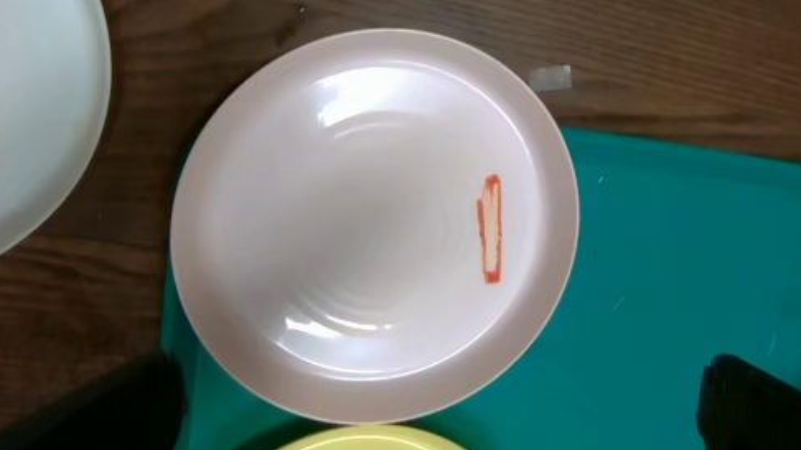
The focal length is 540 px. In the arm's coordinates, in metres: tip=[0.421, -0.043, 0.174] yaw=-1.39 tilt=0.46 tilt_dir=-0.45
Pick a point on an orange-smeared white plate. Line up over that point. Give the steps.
Orange-smeared white plate: pixel (374, 205)
Spot straight below the gripper: (341, 228)
Offset right in the picture ≈ 0.016 m
Offset up in the picture ≈ 0.010 m
Picture right, in the arm's axes = (cos(yaw), sin(yaw)) = (cos(-1.39), sin(-1.39)) = (0.180, -0.984)
Picture up, in the arm's axes = (-sin(yaw), cos(yaw)) = (0.984, 0.180)
Move = offset right * picture right + offset up * picture up = 0.016 * (0.180, -0.984) + 0.010 * (0.984, 0.180) = (0.013, -0.014) m
Target = tip + move = (0.421, -0.043) + (0.013, -0.014) = (0.434, -0.057) m
Distance to move = sqrt(0.013^2 + (-0.014)^2) = 0.019 m
Lined up already (within 0.02 m)? 0.019 < 0.02, so yes
